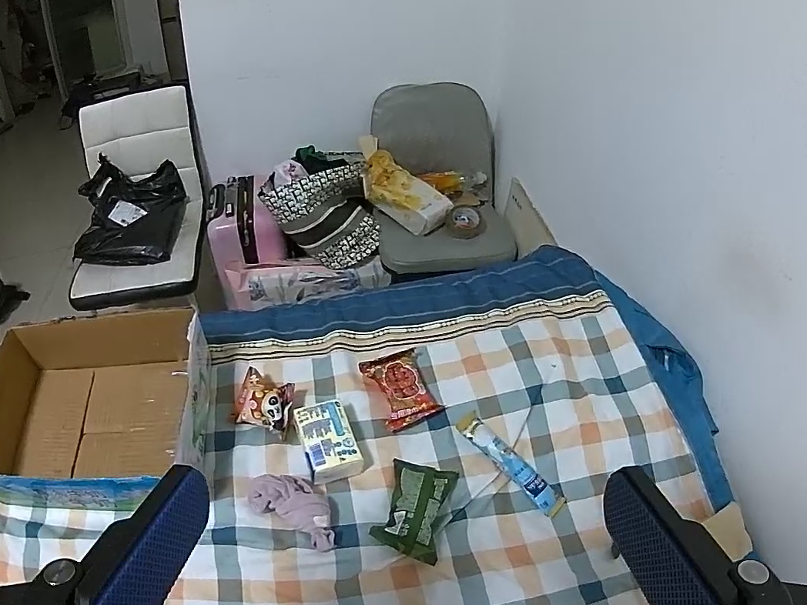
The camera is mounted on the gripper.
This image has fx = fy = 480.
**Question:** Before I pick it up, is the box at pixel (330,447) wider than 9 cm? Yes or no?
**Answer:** No.

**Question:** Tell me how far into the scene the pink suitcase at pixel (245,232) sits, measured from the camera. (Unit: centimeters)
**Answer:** Roughly 125 cm.

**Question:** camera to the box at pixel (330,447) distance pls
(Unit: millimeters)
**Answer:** Roughly 532 mm.

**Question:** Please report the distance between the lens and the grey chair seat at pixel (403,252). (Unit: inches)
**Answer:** Roughly 50 in.

